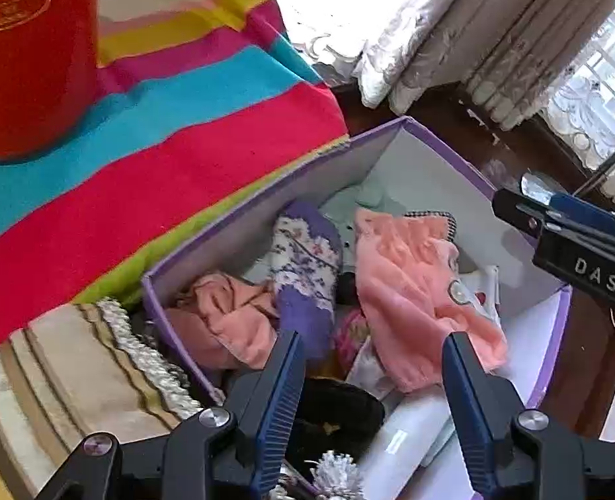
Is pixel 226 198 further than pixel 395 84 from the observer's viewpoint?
No

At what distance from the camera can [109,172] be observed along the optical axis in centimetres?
24.9

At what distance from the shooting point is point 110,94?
280mm

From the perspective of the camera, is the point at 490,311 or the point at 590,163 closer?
the point at 490,311

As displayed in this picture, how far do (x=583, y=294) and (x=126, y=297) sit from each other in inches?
64.61

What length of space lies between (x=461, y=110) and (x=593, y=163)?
0.724 meters

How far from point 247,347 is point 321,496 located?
0.117 metres

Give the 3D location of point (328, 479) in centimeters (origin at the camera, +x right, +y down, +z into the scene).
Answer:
(0.6, 10.6, 16.7)

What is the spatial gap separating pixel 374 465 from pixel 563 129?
195.3cm

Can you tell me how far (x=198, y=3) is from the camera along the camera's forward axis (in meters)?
0.372

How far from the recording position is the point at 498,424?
7.3cm

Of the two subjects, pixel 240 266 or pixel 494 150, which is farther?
pixel 494 150

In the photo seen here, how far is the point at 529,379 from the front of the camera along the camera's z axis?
0.292m

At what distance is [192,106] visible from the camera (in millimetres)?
302

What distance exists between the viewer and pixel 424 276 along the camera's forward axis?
13.43 inches

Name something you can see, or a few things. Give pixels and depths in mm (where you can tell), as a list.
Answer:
- pink towel (411, 293): 323 mm
- striped cushion (14, 438)

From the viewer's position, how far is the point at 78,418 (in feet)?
0.421

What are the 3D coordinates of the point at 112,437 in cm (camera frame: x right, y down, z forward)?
(-4.4, 4.1, 7.5)
